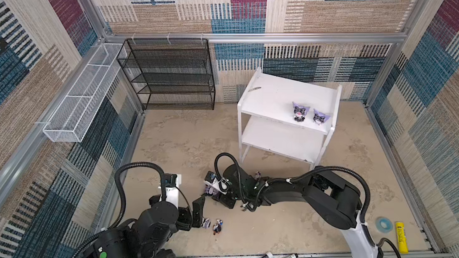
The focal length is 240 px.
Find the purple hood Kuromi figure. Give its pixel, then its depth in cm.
(319, 118), 68.0 cm
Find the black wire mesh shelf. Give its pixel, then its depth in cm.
(166, 77), 114.0 cm
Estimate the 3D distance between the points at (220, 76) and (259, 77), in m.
0.353
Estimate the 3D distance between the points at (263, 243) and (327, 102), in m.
0.523
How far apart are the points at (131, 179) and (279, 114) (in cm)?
67.0
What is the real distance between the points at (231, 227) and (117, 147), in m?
0.624
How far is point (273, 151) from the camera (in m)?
0.859
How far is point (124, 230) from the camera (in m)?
0.497
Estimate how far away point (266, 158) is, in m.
1.034
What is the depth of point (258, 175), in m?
0.959
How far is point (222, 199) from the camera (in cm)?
81.9
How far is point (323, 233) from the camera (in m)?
0.833
